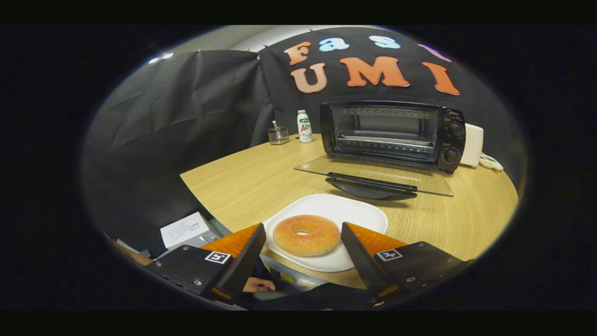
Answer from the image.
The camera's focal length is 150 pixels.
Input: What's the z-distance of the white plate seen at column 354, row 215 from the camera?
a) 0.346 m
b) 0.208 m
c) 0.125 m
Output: b
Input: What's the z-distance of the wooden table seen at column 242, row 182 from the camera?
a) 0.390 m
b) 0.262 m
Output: a
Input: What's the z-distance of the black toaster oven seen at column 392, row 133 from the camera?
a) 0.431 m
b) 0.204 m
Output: a
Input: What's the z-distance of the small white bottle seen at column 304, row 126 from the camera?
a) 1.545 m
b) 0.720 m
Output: b
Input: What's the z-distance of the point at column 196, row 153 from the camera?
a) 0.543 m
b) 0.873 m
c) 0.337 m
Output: b
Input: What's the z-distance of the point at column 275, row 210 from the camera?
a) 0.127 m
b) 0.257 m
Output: b
